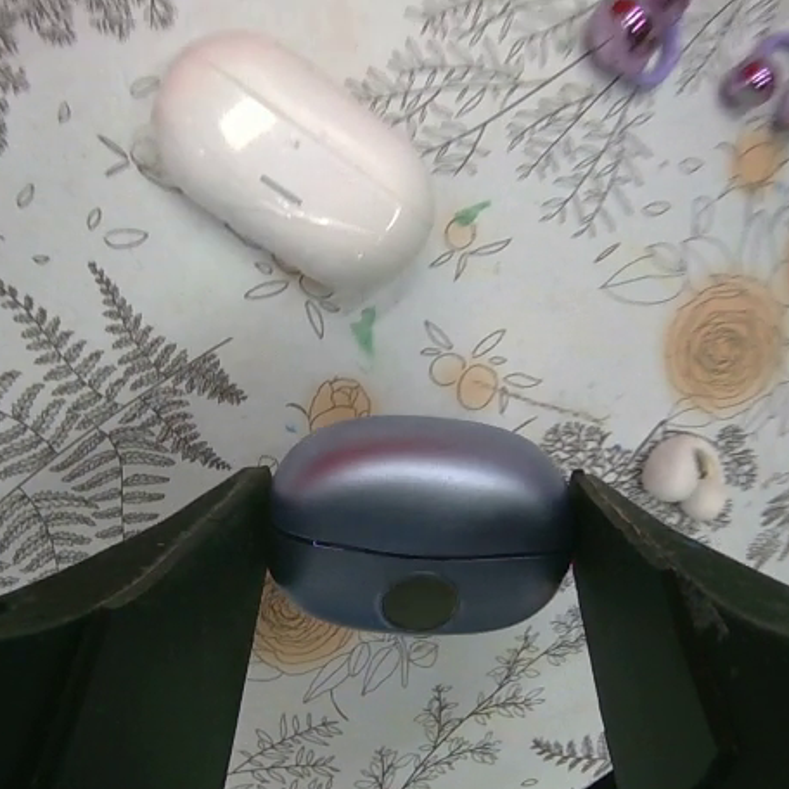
From where the picture was taken, the charging case is about 0.125 metres away.
The true width of the charging case is 0.058 metres.
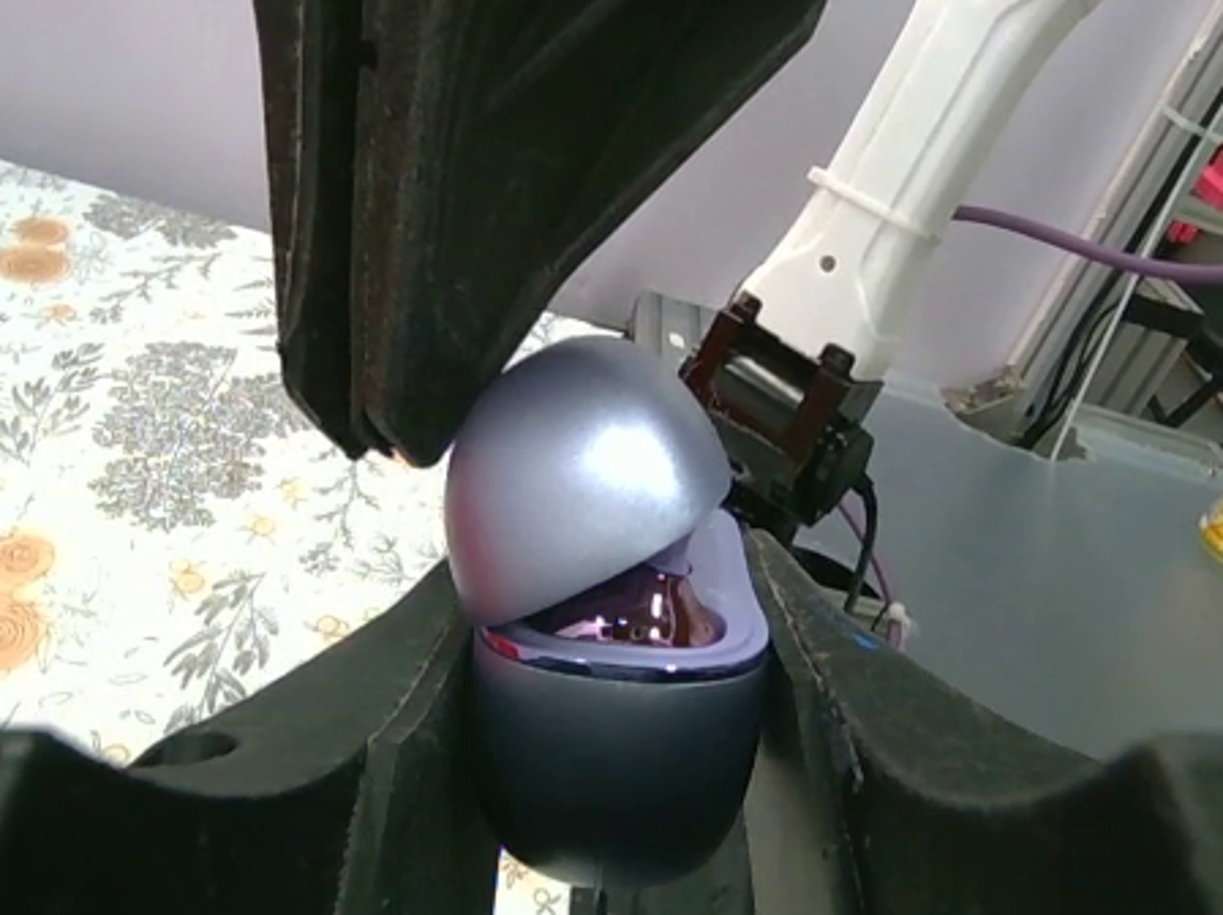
From where the picture was taken, the earbud is about 0.095 metres away.
The true width of the earbud is 0.027 metres.
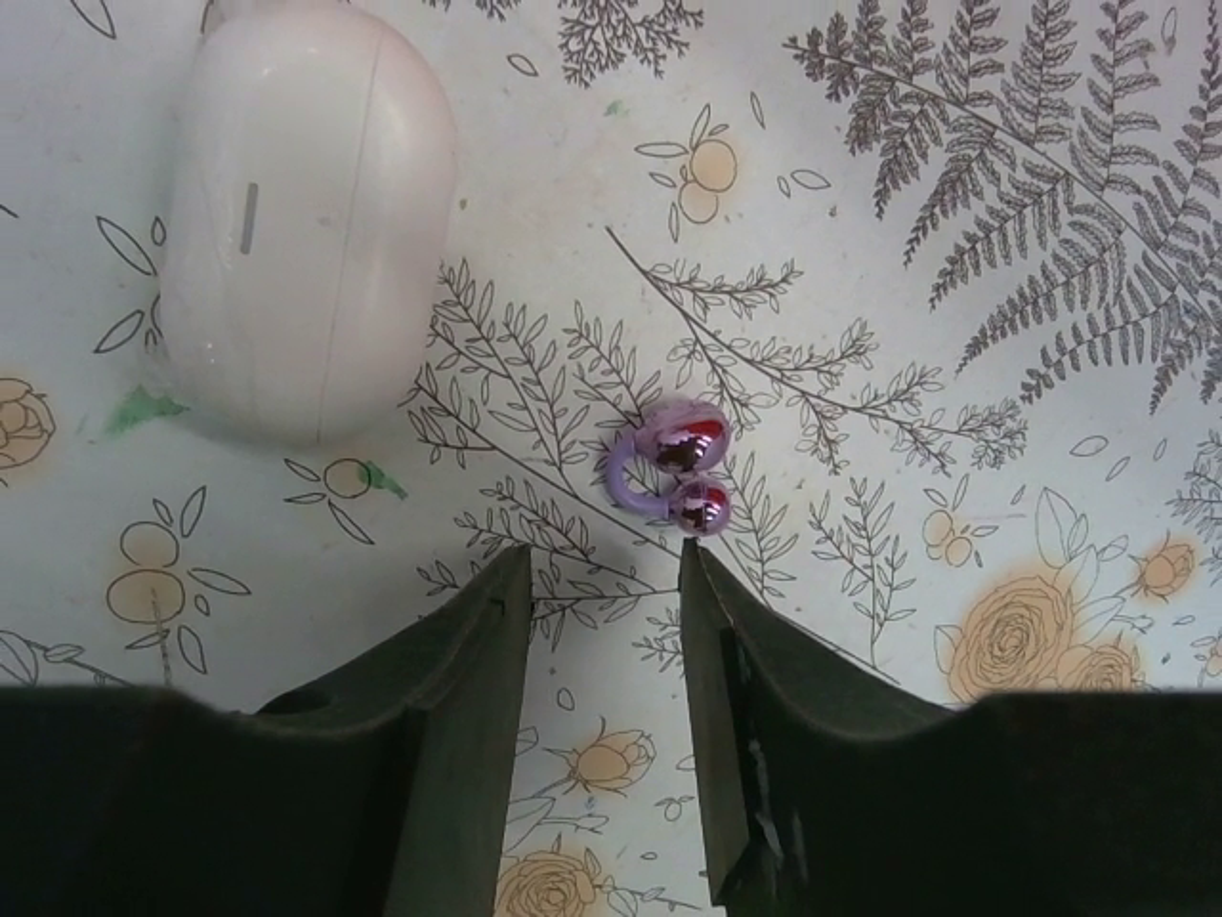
From where the picture was taken, the earbud is about 0.146 metres away.
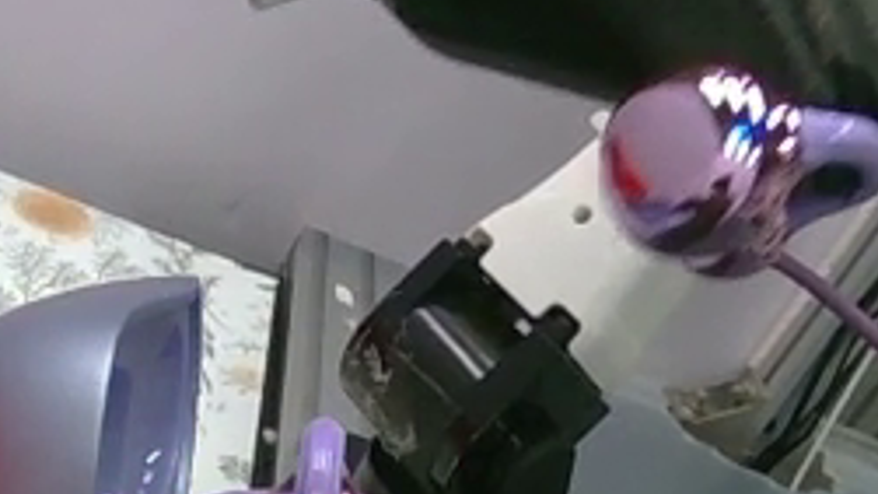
From where the picture was taken, the glossy purple earbud is about 0.125 metres away.
